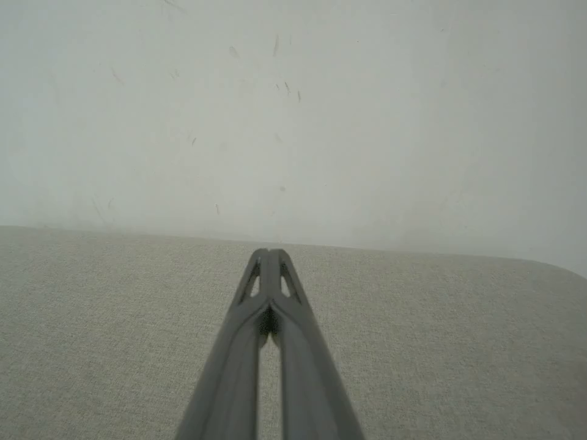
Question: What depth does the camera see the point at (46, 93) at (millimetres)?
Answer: 504

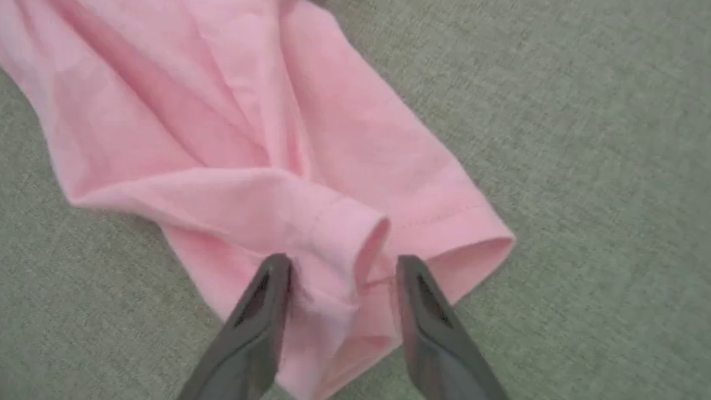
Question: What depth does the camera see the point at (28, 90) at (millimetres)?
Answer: 149

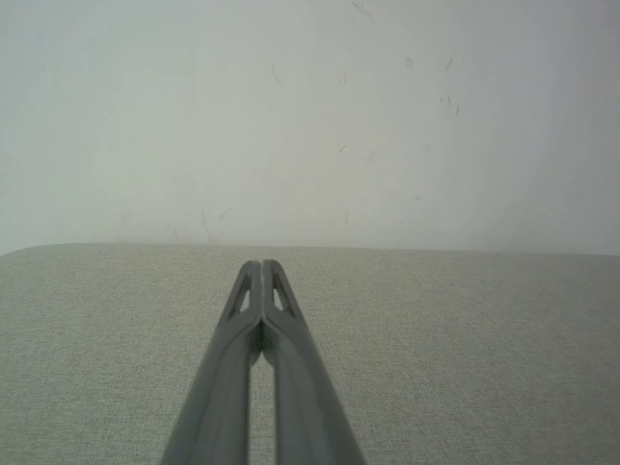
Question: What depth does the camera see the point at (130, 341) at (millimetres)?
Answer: 261

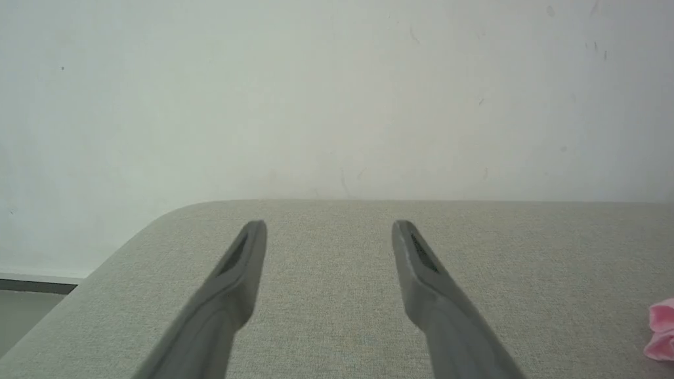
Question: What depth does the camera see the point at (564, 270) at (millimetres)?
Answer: 299

